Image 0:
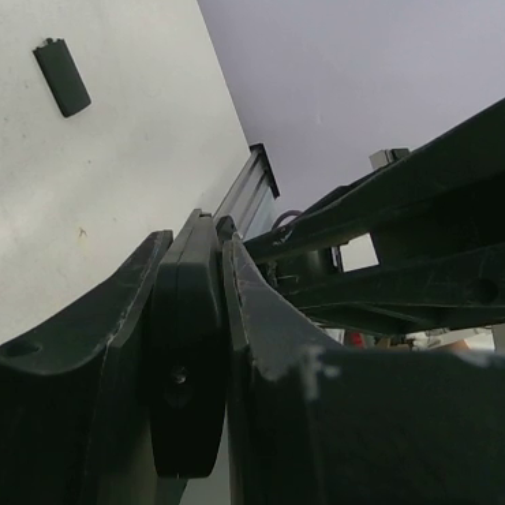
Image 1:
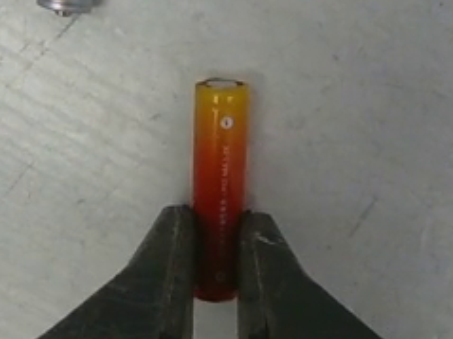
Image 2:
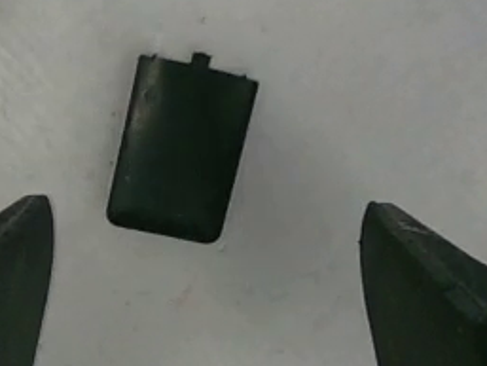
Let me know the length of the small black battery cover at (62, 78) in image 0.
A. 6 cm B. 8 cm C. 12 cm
A. 6 cm

